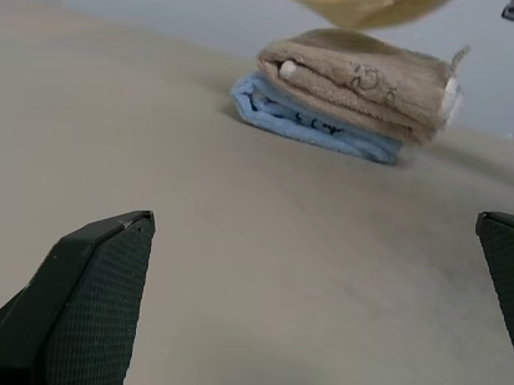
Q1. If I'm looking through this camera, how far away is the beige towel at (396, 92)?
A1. 35 centimetres.

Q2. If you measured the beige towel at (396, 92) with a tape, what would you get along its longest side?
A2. 15 centimetres.

